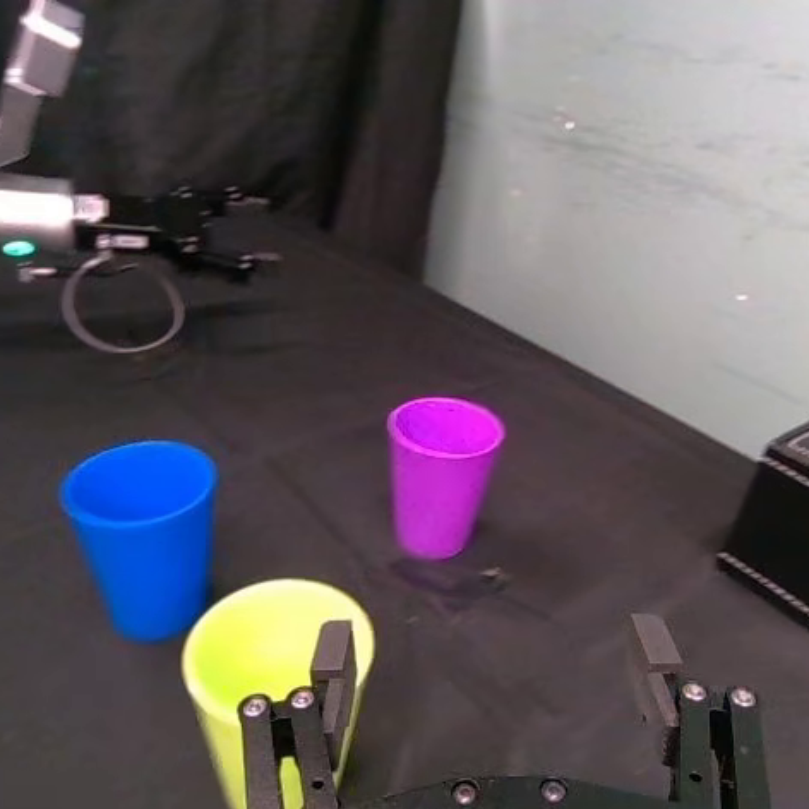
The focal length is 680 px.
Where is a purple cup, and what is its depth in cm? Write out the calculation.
Location: (444, 437)
Edge pixels: (446, 398), (446, 557)
Apparent size = 557 − 398 = 159 px
Actual size ≈ 9.6 cm
Depth = focal length × actual size / apparent size = 680 × 9.6 / 159 = 41.1 cm
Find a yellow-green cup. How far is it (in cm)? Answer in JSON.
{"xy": [249, 647], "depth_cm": 26.2}
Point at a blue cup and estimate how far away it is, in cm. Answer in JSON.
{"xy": [139, 497], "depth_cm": 34.1}
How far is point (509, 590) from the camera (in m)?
0.390
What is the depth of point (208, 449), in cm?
47.7
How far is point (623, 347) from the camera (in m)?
0.948
